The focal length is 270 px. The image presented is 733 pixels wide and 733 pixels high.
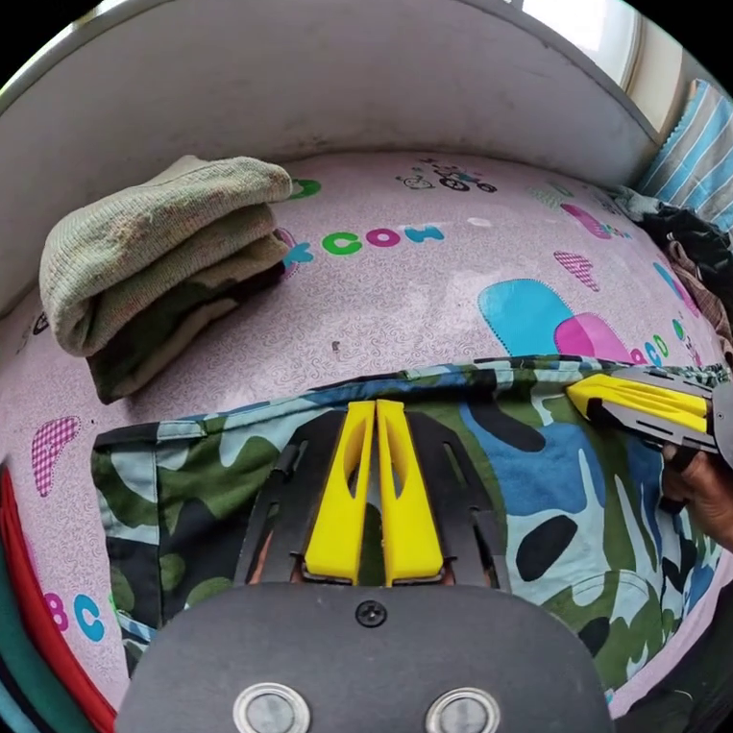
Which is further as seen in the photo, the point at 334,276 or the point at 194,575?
the point at 334,276

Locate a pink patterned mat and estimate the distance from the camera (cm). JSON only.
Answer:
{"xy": [416, 278], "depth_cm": 28.5}

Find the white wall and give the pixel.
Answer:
(302, 64)

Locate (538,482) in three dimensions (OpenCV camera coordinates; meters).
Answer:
(0.128, 0.081, 0.162)

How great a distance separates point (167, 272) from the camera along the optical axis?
17.2 cm

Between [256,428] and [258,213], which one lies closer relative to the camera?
[256,428]

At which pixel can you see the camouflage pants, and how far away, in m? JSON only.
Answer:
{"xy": [551, 479], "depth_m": 0.163}

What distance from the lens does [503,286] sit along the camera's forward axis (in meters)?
0.293

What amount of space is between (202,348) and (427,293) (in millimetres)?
226

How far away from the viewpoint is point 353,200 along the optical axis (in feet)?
1.227

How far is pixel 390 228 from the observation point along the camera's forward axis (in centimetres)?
33.5

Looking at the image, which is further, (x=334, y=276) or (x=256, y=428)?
(x=334, y=276)

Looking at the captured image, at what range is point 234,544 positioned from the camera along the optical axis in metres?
0.128

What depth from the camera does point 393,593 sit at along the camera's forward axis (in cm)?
4.3

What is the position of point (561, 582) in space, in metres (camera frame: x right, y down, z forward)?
(0.145, 0.149, 0.122)

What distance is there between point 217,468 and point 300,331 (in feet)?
0.451

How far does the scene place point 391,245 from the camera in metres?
0.314

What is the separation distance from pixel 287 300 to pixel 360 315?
0.074m

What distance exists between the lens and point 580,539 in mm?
139

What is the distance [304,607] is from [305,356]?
7.76 inches
